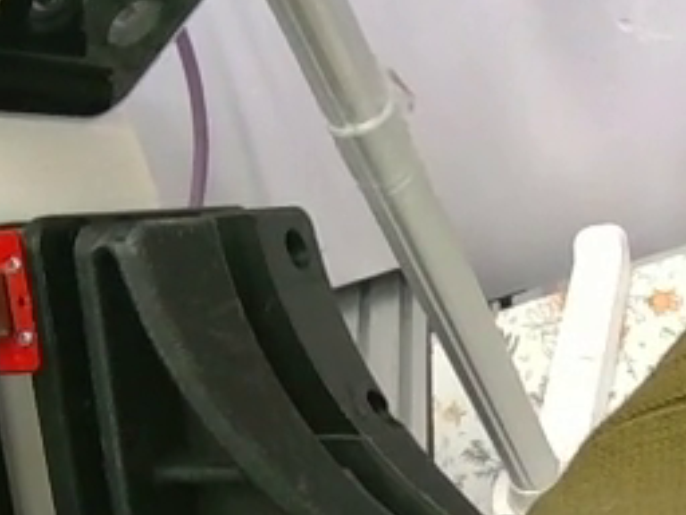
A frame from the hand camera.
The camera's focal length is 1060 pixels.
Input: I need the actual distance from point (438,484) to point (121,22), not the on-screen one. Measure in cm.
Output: 9 centimeters
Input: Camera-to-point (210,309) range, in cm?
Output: 17 centimeters
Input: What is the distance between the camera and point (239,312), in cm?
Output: 17 centimeters
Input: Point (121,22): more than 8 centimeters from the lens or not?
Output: yes
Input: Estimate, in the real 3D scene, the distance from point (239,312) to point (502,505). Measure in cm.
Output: 35 centimeters
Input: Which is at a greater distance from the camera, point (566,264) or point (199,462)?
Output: point (566,264)
